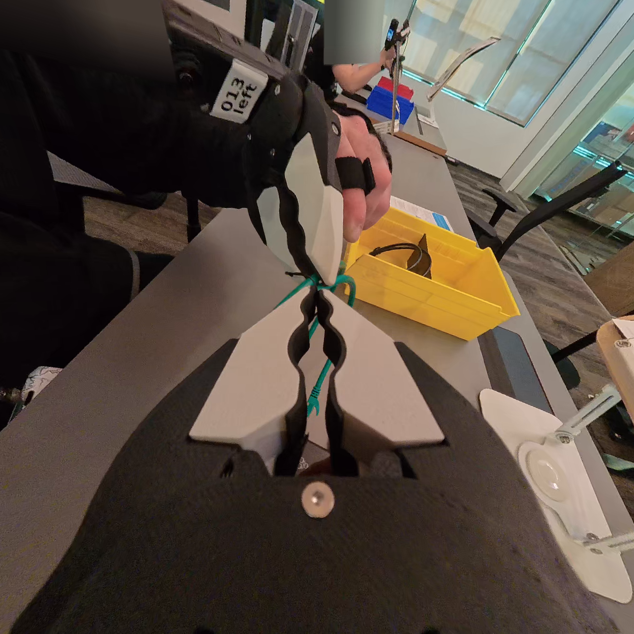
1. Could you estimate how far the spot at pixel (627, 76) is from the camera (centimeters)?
around 323.2cm
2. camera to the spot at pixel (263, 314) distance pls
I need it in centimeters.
around 41.3cm
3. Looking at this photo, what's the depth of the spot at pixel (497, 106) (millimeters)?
around 3935mm
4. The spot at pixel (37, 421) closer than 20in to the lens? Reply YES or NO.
YES
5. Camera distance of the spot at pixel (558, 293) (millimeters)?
around 2510mm
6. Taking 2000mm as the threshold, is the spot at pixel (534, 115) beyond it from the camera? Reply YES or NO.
YES
